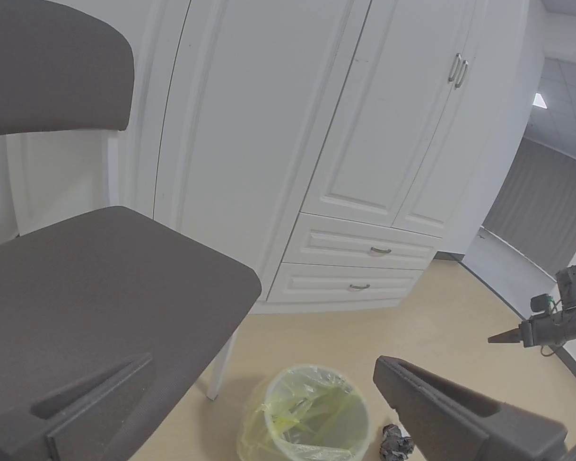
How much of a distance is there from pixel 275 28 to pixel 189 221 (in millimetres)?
518

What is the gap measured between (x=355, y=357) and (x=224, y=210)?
28.64 inches

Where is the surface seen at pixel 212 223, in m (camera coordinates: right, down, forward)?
(-0.206, -0.019, 0.647)

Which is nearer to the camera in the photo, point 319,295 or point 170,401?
point 170,401

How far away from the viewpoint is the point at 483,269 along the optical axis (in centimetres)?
245.0

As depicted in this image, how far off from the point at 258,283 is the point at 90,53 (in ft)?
1.596

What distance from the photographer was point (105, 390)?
0.054 meters

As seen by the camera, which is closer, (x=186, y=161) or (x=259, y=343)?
(x=186, y=161)

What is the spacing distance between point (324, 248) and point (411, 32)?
0.722 meters

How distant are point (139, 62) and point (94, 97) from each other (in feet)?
0.484

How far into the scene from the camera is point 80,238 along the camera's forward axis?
1.042 feet

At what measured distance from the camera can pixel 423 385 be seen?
0.063m

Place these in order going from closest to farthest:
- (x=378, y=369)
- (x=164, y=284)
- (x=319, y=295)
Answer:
(x=378, y=369)
(x=164, y=284)
(x=319, y=295)

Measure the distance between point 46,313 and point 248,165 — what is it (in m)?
0.515

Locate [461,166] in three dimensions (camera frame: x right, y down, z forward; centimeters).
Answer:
(71.1, -26.2, 88.0)

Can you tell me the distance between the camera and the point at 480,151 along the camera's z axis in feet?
2.887

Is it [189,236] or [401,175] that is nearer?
[189,236]

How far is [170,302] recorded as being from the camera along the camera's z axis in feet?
0.932

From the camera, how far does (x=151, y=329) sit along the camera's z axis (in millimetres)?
239

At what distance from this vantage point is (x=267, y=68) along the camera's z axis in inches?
19.60

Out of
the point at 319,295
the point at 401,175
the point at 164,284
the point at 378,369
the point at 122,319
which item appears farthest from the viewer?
the point at 319,295

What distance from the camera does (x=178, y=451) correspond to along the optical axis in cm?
40.4

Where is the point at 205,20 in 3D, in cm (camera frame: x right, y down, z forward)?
(-16.1, -44.2, 40.0)
